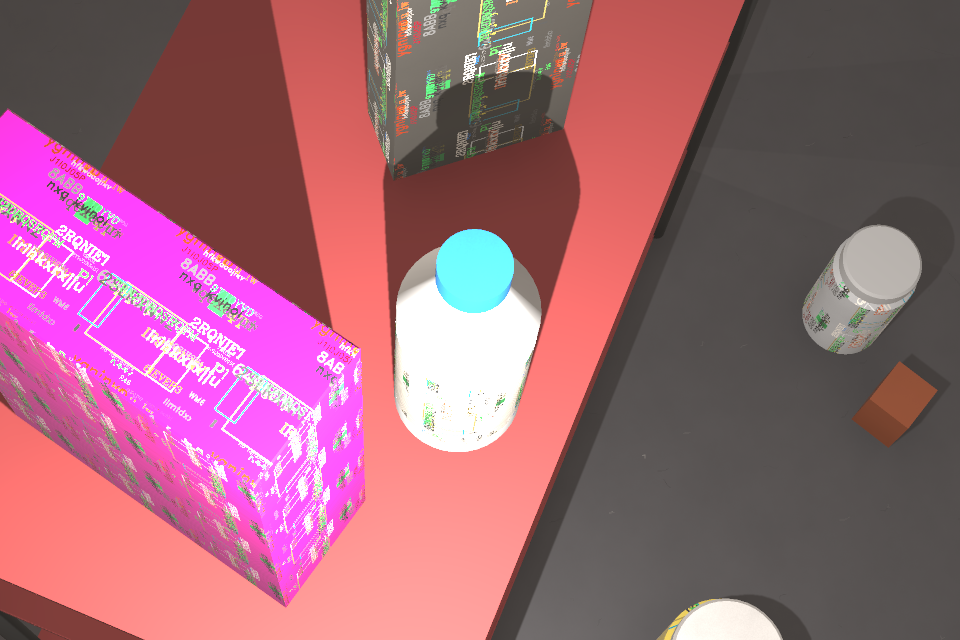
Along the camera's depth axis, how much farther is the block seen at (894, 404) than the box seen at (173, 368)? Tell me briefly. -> 0.69 m behind.
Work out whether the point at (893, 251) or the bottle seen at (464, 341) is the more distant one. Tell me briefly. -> It's the point at (893, 251).
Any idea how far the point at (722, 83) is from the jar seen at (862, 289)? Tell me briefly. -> It's about 0.20 m.
